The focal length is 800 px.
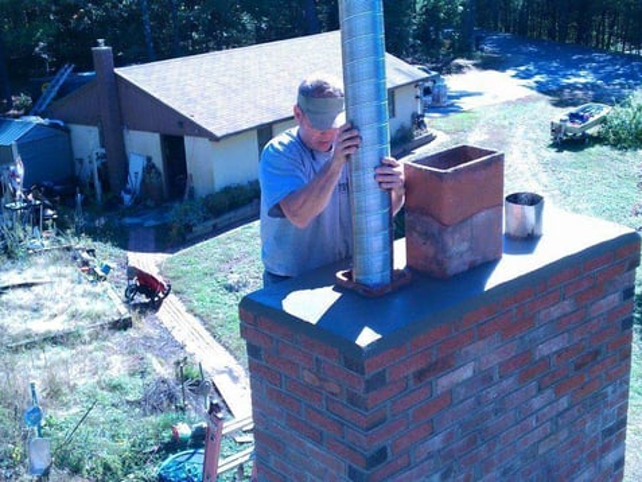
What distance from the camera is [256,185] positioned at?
18.8 metres

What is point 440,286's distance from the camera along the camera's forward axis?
2852mm

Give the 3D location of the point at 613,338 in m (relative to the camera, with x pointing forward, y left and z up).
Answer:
(3.31, -1.22, -0.41)

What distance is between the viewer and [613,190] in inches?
691

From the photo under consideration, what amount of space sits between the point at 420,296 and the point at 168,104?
17106 millimetres

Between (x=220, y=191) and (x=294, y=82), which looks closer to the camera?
(x=220, y=191)

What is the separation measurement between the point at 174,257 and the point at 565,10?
32.7m

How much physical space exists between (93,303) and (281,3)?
25.0 metres

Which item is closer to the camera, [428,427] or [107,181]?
[428,427]

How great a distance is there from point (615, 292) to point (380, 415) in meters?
1.31

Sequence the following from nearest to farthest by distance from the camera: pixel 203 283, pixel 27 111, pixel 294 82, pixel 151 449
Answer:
pixel 151 449 → pixel 203 283 → pixel 294 82 → pixel 27 111

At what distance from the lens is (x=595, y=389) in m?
3.32

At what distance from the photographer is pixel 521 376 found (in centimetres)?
297

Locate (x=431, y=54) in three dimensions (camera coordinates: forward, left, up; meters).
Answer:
(38.24, -5.28, 8.92)

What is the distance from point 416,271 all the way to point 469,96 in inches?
1095

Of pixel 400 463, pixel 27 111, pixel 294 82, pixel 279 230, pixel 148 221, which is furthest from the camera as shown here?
pixel 27 111

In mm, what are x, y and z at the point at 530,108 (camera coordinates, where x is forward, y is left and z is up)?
(26577, -7013, 4430)

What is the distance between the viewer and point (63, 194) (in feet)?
67.0

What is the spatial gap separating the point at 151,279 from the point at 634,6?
32911mm

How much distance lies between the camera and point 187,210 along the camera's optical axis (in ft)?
56.7

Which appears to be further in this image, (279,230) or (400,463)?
(279,230)

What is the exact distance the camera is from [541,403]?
3.08 m

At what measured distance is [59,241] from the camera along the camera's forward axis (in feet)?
51.1
